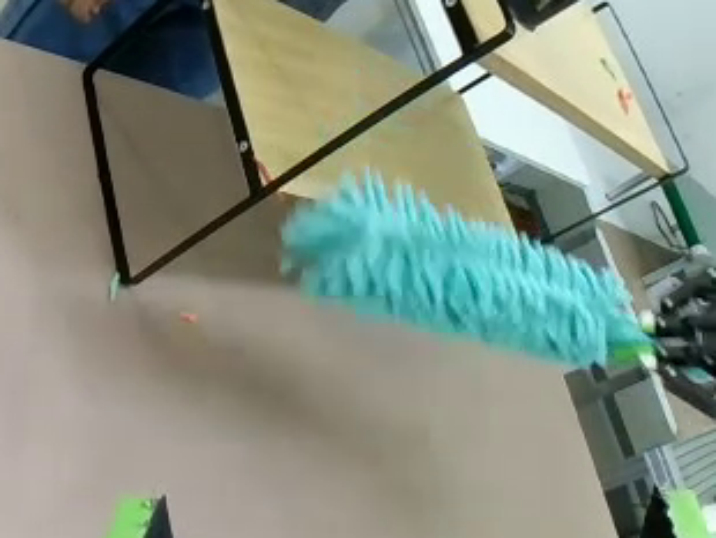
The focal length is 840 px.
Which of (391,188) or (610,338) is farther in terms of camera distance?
(391,188)

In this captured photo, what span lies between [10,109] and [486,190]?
1.567ft

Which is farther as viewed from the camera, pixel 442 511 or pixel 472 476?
pixel 472 476

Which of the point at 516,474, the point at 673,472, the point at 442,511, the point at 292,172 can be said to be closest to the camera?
the point at 292,172

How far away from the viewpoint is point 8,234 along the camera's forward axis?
1.871 ft

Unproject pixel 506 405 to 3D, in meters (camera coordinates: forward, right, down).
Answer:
(1.059, 0.192, 0.176)

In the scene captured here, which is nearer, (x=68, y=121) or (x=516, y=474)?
(x=68, y=121)

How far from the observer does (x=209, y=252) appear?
73.8 cm

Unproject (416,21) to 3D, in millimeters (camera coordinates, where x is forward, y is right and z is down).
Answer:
(1446, 105, -440)

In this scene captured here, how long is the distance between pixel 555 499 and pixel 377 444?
14.43 inches

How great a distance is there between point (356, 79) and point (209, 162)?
164 millimetres

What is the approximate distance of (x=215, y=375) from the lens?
681mm

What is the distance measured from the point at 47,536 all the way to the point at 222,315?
0.896 feet

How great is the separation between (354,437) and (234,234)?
22.3 cm

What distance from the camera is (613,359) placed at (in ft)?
2.183

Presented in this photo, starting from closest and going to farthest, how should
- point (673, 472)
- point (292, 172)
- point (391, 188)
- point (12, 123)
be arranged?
point (292, 172), point (12, 123), point (391, 188), point (673, 472)

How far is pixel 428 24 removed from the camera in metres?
1.423

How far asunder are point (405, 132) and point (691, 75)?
2941 millimetres

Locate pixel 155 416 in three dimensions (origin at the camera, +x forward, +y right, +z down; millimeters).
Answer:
(611, -152, 111)

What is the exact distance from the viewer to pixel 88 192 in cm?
65.2

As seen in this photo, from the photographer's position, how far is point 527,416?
1.093m

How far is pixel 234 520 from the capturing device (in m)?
0.625

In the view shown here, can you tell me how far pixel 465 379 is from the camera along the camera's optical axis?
0.998 meters
